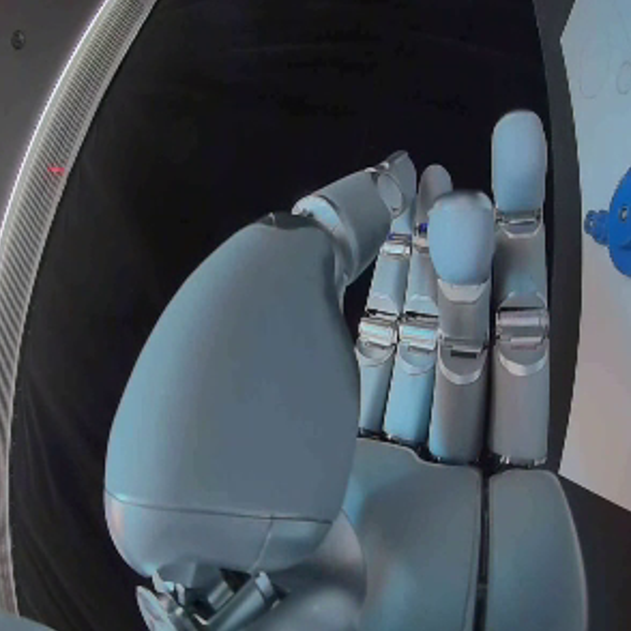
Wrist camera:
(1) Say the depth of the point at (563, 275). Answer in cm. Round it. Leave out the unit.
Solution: 22
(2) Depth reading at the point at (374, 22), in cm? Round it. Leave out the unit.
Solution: 67
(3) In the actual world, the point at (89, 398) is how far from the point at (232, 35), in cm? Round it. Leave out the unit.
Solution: 114
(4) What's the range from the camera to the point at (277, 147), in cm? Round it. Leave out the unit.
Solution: 71
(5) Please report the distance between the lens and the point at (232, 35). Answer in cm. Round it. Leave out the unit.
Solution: 82
